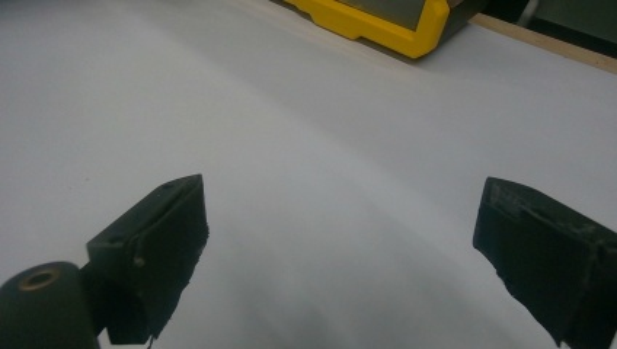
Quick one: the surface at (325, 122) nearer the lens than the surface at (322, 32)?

yep

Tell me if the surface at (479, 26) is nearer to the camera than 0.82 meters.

yep

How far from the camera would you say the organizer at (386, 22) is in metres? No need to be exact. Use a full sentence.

Relative to the camera, the organizer at (386, 22) sits at a depth of 0.29 meters.

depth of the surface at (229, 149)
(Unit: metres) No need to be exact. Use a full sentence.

Looking through the camera, the surface at (229, 149) is about 0.21 meters away.

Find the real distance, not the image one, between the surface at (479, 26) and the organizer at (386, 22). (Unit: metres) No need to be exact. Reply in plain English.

Straight-line distance, the surface at (479, 26) to the organizer at (386, 22): 0.14 meters.

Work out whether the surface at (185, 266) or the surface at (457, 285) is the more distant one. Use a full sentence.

Checking the surface at (185, 266) against the surface at (457, 285), the farther from the camera turns out to be the surface at (457, 285).

